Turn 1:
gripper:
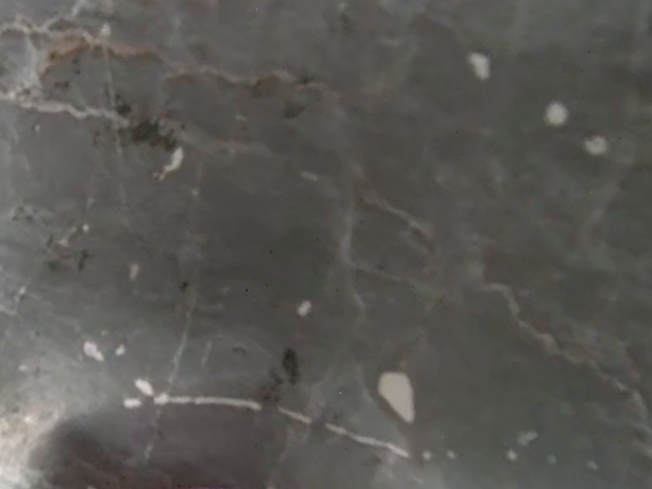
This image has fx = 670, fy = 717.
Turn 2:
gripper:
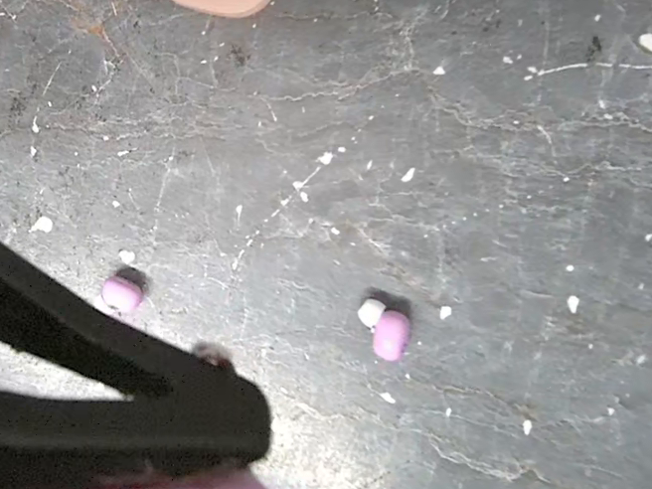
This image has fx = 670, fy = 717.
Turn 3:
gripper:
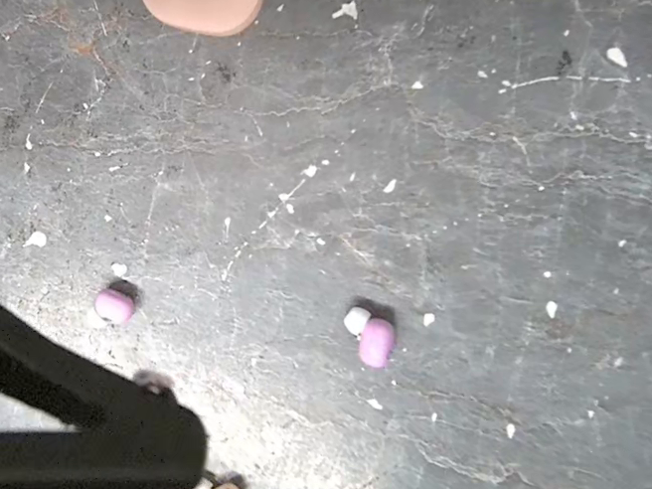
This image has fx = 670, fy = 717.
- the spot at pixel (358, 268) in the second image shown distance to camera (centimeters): 34.3
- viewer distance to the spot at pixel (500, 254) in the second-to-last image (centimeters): 34.0
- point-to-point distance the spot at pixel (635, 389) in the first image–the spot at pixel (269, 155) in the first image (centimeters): 7.0
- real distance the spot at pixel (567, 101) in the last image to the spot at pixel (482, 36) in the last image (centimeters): 4.4
